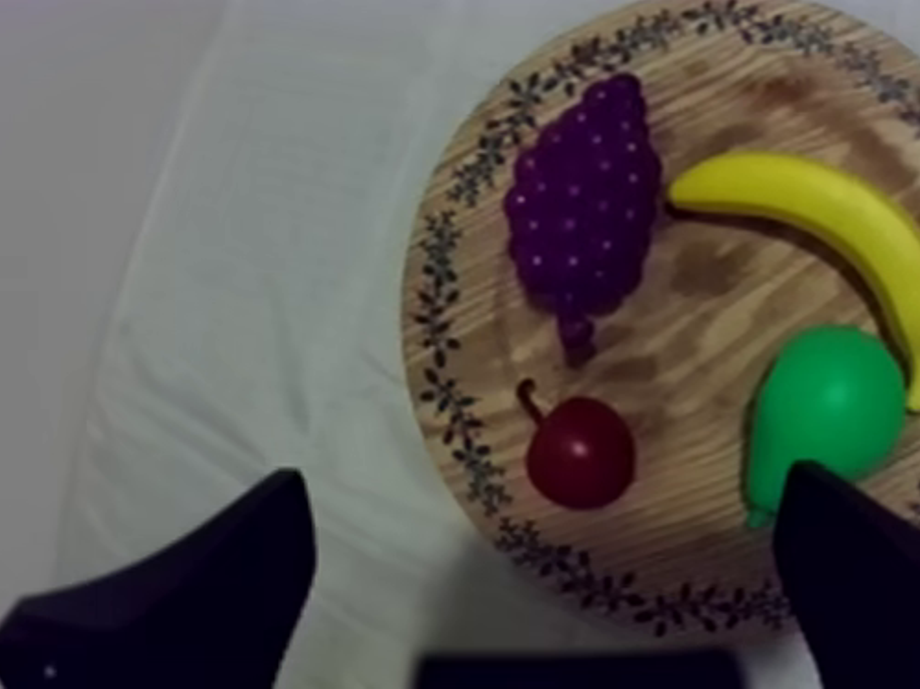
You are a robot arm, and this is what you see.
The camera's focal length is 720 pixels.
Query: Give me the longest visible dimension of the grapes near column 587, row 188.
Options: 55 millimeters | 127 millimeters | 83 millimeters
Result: 127 millimeters
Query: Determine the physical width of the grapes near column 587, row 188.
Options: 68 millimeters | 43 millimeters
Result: 68 millimeters
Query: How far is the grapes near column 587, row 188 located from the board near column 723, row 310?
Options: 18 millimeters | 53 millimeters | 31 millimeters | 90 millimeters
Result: 90 millimeters
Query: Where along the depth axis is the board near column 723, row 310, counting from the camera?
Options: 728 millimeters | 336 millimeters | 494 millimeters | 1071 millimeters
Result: 336 millimeters
